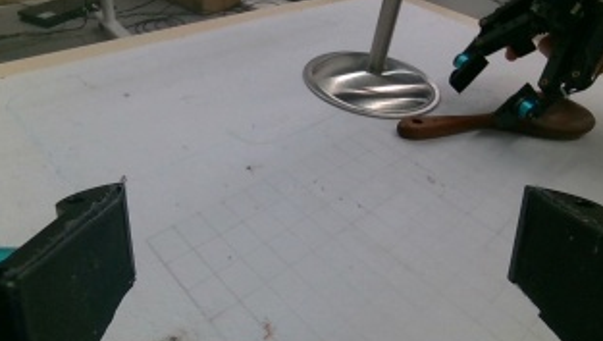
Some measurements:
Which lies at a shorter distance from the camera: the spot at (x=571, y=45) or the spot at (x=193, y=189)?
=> spot at (x=193, y=189)
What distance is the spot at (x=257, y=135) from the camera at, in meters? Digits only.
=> 0.366
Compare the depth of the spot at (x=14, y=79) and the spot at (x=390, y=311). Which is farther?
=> spot at (x=14, y=79)
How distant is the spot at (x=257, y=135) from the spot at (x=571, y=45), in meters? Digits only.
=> 0.271
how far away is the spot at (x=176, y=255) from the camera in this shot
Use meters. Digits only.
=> 0.254
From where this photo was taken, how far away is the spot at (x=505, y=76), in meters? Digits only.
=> 0.541
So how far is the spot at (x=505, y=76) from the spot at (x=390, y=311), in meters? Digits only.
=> 0.413
